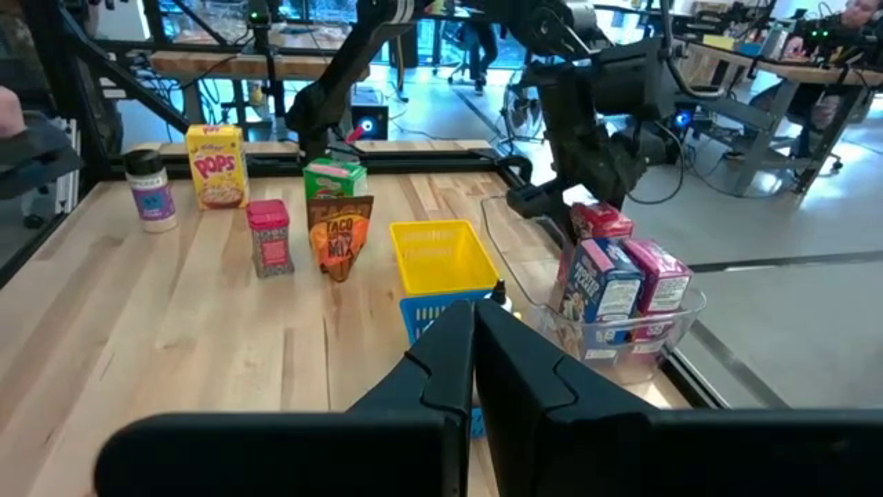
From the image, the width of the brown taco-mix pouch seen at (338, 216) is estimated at 6.8 cm.
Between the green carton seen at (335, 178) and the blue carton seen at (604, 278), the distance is 34.5 cm.
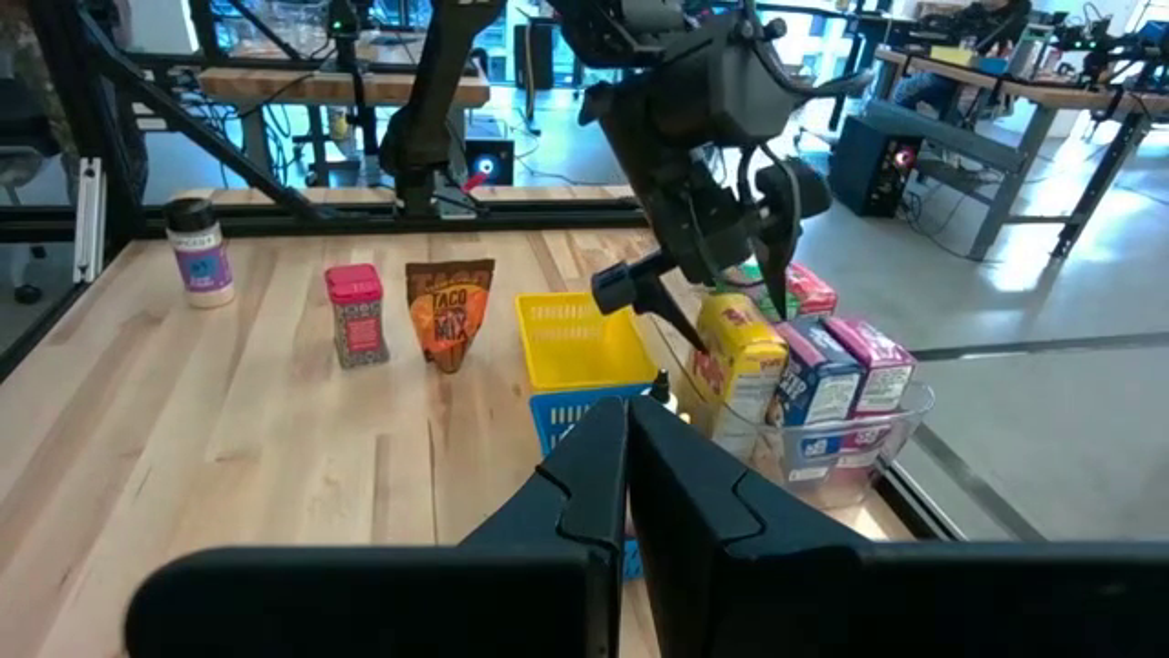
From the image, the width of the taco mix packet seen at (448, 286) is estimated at 6.8 cm.
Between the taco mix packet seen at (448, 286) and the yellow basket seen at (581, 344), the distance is 15.8 cm.
